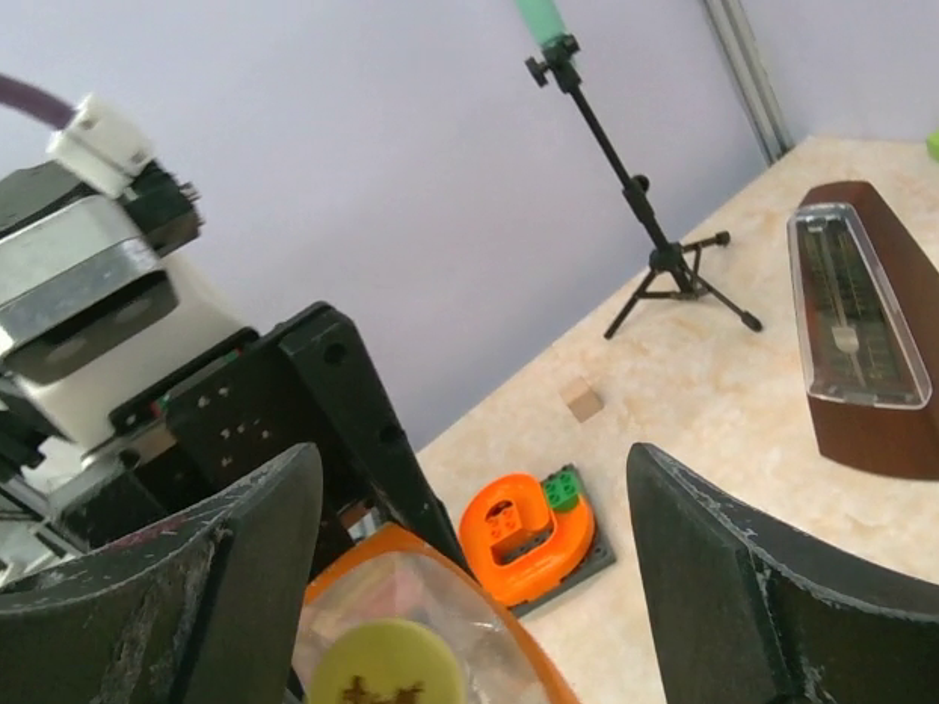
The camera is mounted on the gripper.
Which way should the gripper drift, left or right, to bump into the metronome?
right

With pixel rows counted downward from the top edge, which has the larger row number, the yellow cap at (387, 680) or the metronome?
the yellow cap

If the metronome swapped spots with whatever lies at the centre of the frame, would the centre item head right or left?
right

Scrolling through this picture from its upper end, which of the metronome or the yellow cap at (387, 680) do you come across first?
the metronome

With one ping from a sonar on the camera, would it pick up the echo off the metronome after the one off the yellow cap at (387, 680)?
yes

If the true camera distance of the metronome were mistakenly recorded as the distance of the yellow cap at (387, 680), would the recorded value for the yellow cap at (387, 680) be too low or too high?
too high

